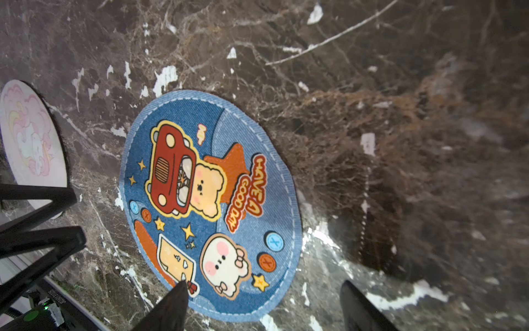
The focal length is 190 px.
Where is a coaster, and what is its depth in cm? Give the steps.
Pixel: (206, 185)
Opposite edges: (148, 104), (274, 307)
Span in pixels = √((274 - 148)² + (307 - 104)²) = 239 px
True span ≈ 18.1 cm
Distance from the camera = focal length × true span / span in pixels = 190 × 18.1 / 239 = 14.4 cm
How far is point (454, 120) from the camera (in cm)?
8.3
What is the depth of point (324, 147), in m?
0.11
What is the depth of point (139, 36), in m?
0.15
